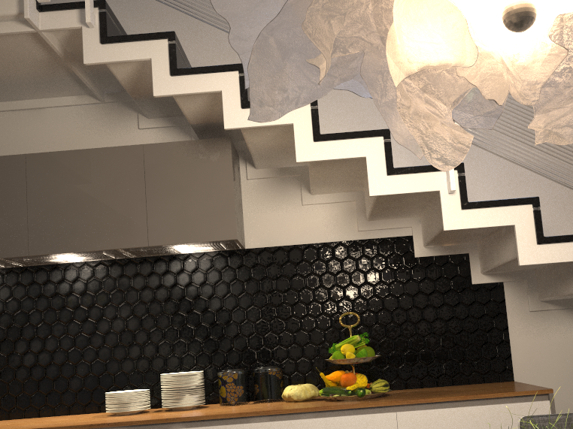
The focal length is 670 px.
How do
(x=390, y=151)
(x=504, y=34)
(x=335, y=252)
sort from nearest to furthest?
(x=504, y=34) < (x=390, y=151) < (x=335, y=252)

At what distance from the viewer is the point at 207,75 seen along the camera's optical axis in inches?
115

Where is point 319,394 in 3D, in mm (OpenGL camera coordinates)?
(163, -878, -3194)

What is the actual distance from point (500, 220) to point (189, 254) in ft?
5.60

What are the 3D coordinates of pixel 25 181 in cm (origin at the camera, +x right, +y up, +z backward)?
(-132, 16, -344)

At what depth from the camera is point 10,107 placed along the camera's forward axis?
388 cm

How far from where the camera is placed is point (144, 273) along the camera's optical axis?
366cm

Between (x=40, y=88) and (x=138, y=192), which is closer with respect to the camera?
(x=138, y=192)

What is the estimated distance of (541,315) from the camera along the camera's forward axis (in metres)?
3.52

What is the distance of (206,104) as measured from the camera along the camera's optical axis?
10.5 feet

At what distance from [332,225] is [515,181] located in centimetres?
104

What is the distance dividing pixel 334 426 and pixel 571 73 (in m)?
2.07

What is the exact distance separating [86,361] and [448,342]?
1958mm

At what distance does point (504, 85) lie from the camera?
1.23m

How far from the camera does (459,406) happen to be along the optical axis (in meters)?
2.89

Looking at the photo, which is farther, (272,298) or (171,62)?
(272,298)

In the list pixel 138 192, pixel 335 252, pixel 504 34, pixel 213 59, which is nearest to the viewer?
pixel 504 34

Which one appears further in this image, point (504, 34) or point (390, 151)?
point (390, 151)

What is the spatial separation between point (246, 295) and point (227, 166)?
72cm

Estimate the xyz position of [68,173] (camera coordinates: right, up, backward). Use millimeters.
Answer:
(-1100, 206, -3435)

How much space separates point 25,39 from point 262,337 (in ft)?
6.08

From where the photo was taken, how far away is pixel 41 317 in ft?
12.0

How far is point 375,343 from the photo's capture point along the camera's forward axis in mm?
3521
